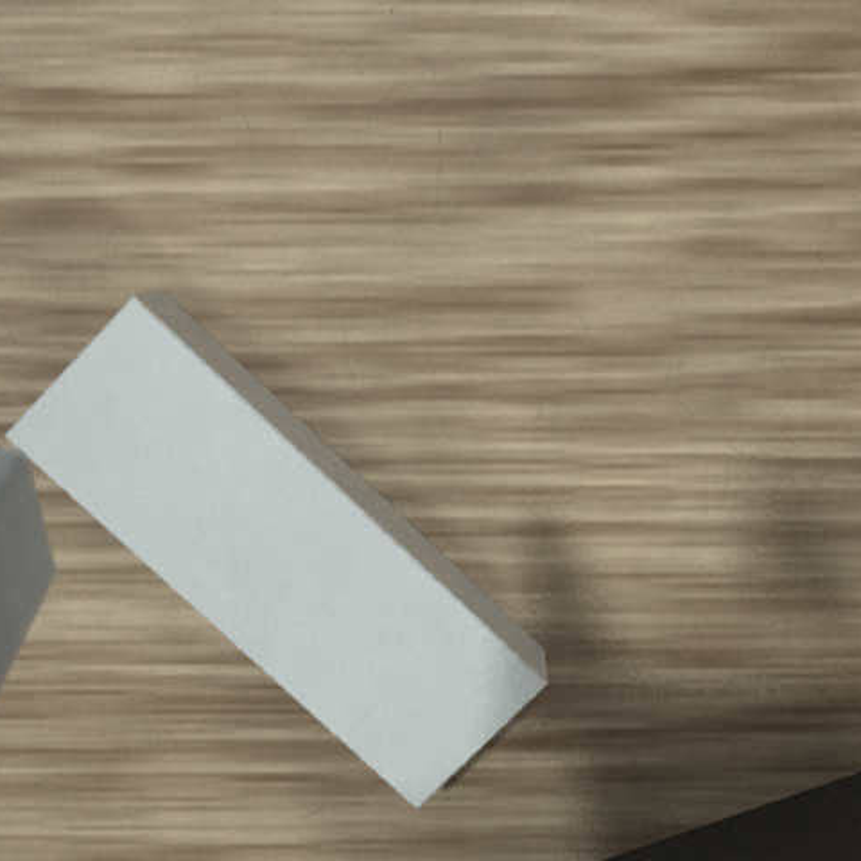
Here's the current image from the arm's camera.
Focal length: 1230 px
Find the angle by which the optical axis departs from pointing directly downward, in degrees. 10
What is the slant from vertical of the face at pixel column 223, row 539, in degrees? 90
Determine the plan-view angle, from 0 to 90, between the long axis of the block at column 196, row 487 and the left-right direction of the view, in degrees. 44
